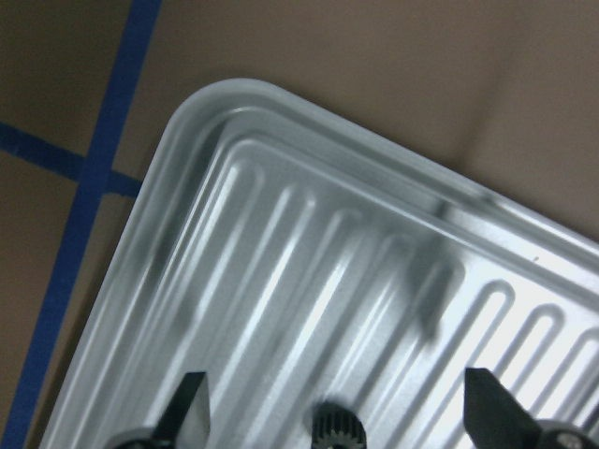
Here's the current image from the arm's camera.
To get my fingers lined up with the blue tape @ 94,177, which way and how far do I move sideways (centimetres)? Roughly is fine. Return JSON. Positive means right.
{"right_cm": -9}

